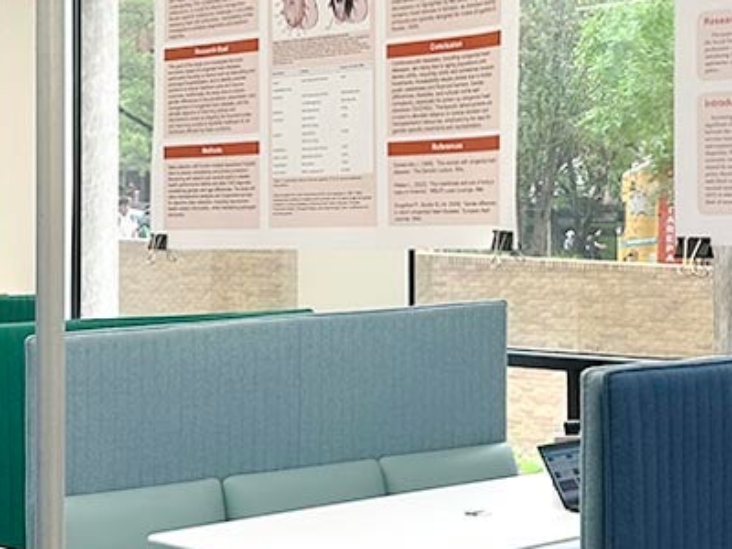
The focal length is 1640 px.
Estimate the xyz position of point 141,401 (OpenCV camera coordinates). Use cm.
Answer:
(-63, 36, 469)

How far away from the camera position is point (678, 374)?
10.2 ft

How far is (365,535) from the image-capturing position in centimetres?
392

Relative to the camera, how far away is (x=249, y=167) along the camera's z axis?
7.36ft

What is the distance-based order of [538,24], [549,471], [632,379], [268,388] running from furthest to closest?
[538,24]
[268,388]
[549,471]
[632,379]

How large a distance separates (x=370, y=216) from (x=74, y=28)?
680 centimetres

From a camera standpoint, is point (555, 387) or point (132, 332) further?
point (555, 387)

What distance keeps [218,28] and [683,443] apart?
1.36 m

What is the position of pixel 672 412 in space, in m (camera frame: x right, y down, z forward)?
(0.58, 0.26, 3.10)

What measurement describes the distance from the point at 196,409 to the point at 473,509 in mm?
978

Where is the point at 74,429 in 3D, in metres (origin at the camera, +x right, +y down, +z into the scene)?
(-0.79, 0.42, 4.53)

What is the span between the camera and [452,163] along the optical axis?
1978mm

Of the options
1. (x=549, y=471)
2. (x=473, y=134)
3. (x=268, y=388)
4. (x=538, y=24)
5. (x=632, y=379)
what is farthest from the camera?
(x=538, y=24)

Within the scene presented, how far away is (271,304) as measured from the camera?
7575 mm

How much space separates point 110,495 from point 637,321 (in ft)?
7.55

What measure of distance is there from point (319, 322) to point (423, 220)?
10.5 feet

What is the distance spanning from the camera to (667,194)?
19.6 feet

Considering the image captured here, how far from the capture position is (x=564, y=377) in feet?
20.3

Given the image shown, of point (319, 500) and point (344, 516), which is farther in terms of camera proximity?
point (319, 500)

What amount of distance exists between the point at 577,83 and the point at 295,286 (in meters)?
1.74

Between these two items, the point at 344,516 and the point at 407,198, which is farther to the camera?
the point at 344,516

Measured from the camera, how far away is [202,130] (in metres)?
2.30

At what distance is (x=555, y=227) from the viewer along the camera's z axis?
6263mm
